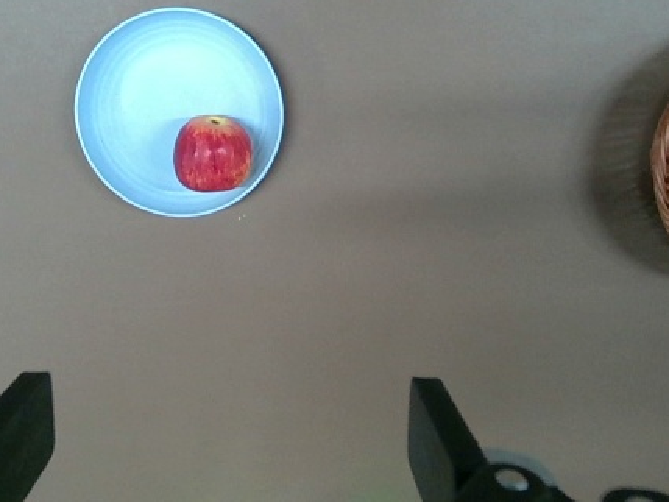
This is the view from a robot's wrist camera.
[request] how much to move the arm left or right and up or down so it lines up with the red apple
[reply] Correction is 0.040 metres left and 0.066 metres up.
[request] If the hand keeps moving straight where it points, how far until the fingertips are level with the red apple?
[reply] Still 0.381 metres.
